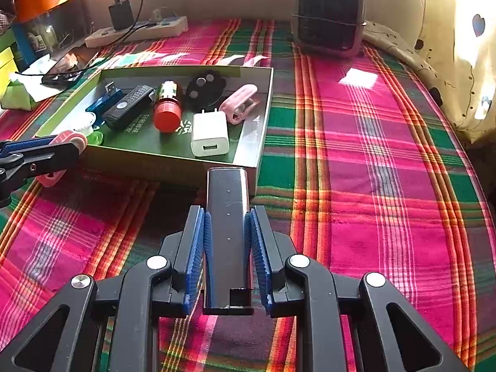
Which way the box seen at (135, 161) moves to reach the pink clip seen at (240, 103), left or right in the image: right.
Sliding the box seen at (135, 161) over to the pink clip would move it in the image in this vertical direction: up.
